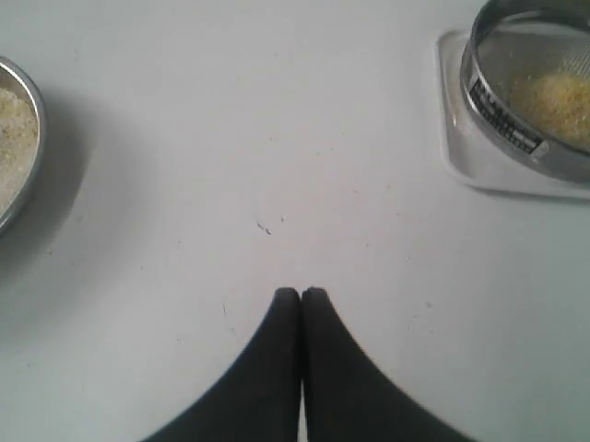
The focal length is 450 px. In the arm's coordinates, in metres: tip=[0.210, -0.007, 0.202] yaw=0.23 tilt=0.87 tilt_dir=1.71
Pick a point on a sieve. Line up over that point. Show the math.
Sieve: pixel (517, 120)
Where the gripper would land: (264, 399)
Error right in the image ≈ 0.193 m
Error up in the image ≈ 0.202 m
Image right, in the arm's axes = (cos(yaw), sin(yaw)) = (cos(0.23), sin(0.23)) = (0.974, 0.228)
Image up, in the arm's axes = (-sin(yaw), cos(yaw)) = (-0.228, 0.974)
Move = error right × image right + error up × image up = 0.193 × (0.974, 0.228) + 0.202 × (-0.228, 0.974) = (0.142, 0.241) m
New position = tip + move = (0.210, -0.007) + (0.142, 0.241) = (0.352, 0.234) m
Distance to move = √(0.142² + 0.241²) = 0.280 m
Lined up to begin with (within 0.02 m)? 0.280 ≥ 0.02, so no
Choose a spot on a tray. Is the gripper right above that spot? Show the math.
Tray: pixel (461, 156)
Where the gripper would land: (264, 399)
Error right in the image ≈ 0.167 m
Error up in the image ≈ 0.198 m
Image right, in the arm's axes = (cos(yaw), sin(yaw)) = (cos(0.23), sin(0.23)) = (0.974, 0.228)
Image up, in the arm's axes = (-sin(yaw), cos(yaw)) = (-0.228, 0.974)
Move = error right × image right + error up × image up = 0.167 × (0.974, 0.228) + 0.198 × (-0.228, 0.974) = (0.118, 0.231) m
New position = tip + move = (0.210, -0.007) + (0.118, 0.231) = (0.328, 0.224) m
Distance to move = √(0.118² + 0.231²) = 0.259 m
Lined up (within 0.02 m)? 0.259 ≥ 0.02, so no
